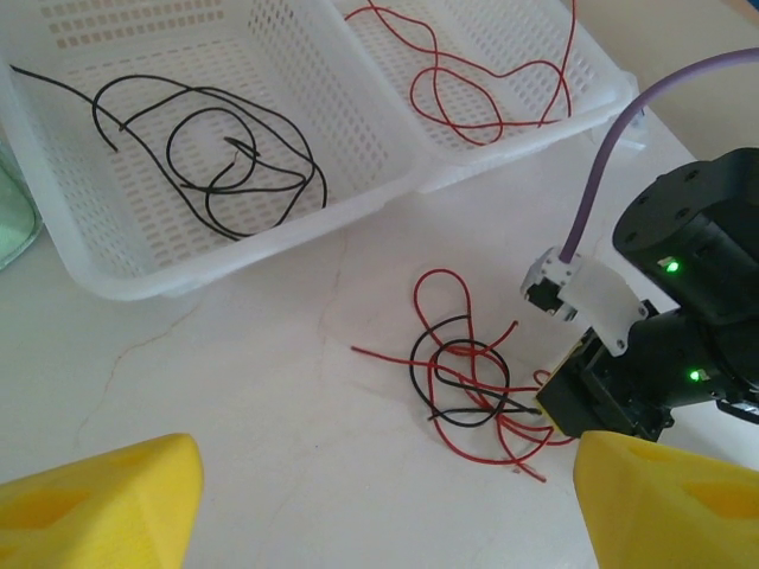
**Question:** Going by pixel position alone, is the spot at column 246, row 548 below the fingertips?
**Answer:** Yes.

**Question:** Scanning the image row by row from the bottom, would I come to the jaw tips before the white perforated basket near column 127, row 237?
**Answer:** Yes.

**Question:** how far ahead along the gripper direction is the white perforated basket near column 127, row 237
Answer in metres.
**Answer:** The white perforated basket near column 127, row 237 is 0.283 metres ahead.

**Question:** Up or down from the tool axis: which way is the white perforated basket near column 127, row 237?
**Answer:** The gripper should go down.

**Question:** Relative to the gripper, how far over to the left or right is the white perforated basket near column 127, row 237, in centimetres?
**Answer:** Around 20.8 centimetres to the left.

